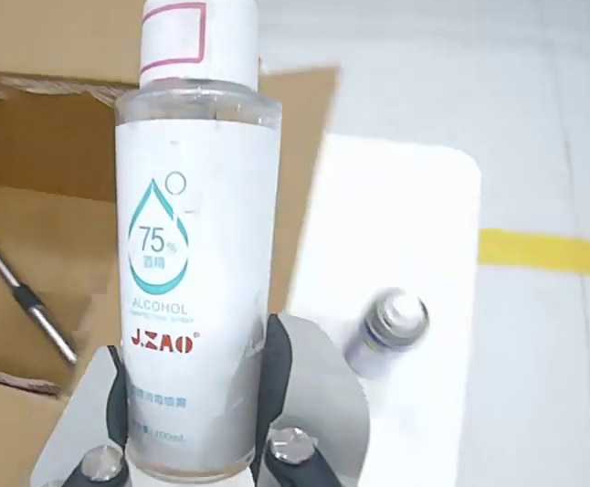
Q1. Between pixel 447,325 and the white spray bottle @ 192,233, which is further from where the shot was taken?
A1. pixel 447,325

Q2. Give me the difference in range between the small spray can @ 388,328 and pixel 124,205, the first being farther. Use centimeters. A rough figure will do. Leave out the unit.
A2. 22

Q3. If I'm looking through this camera, how far away is pixel 236,391 in centimeters? A rough figure will do. Leave out the unit.
A3. 11

Q4. What's the distance to the rod @ 22,293 from the camera position in centimeters? A rough figure will do. Leave out the unit.
A4. 40

Q5. Find the distance between pixel 147,388 and the camera. Use centimeters. A rough figure will do. Leave out the unit.
A5. 10

Q6. How far into the scene is pixel 553,0, counting from the camera in centimeters? A rough figure will do. Leave out the unit.
A6. 172

